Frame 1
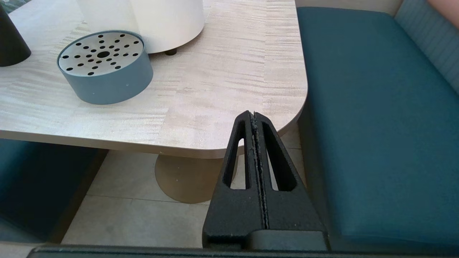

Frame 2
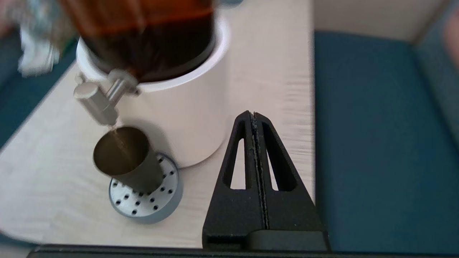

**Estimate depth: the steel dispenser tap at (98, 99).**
23.6 cm.

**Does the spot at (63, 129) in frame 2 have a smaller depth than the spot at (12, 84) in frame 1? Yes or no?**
No.

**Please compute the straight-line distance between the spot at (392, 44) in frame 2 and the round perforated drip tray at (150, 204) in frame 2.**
134.7 cm.

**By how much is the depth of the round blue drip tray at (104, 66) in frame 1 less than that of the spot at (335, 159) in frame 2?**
52.0 cm.

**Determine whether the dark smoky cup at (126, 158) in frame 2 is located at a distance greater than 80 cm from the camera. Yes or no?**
No.

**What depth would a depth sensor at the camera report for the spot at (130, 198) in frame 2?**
38.6 cm.

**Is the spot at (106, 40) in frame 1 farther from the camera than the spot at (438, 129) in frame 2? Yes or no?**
No.

